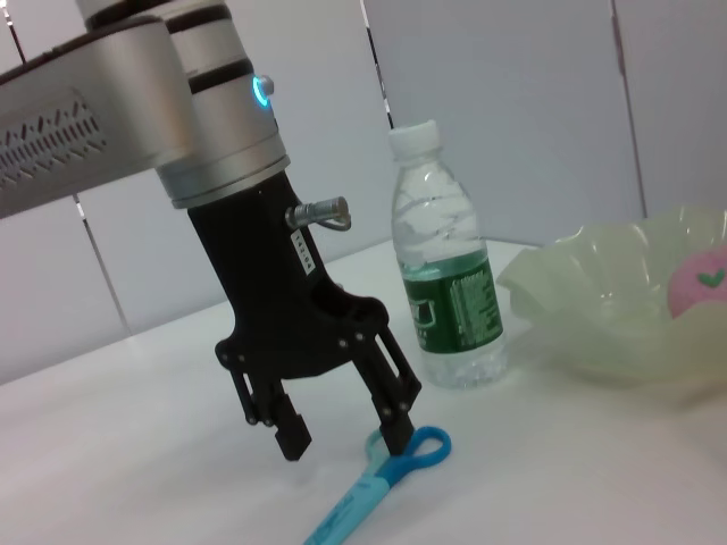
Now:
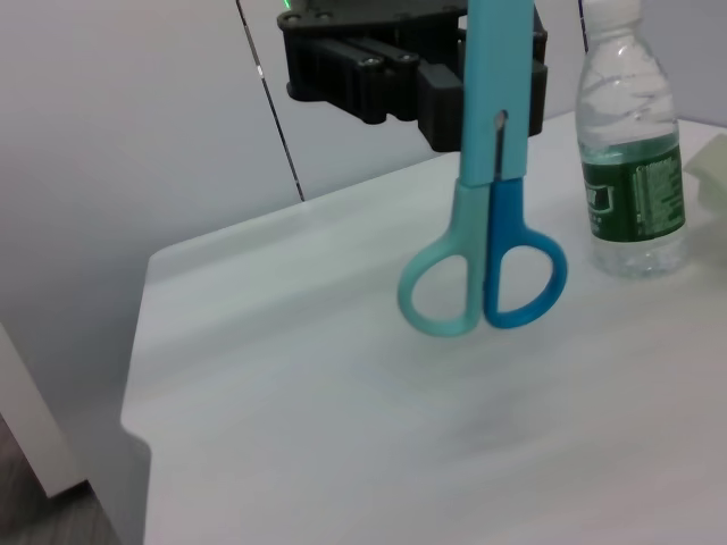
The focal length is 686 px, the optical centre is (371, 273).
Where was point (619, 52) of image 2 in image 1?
[426, 177]
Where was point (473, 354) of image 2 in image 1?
[311, 486]
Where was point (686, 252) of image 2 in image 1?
[507, 359]
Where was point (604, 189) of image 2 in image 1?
[426, 303]
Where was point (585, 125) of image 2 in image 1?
[402, 244]
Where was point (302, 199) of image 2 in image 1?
[128, 330]
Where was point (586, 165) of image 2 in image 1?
[407, 281]
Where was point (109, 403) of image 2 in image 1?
out of view
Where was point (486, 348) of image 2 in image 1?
[325, 476]
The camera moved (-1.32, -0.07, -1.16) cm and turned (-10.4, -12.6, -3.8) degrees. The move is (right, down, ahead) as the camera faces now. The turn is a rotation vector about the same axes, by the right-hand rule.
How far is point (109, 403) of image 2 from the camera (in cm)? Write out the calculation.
In image 1: out of view, so can't triangulate
Depth ≈ 91.1 cm
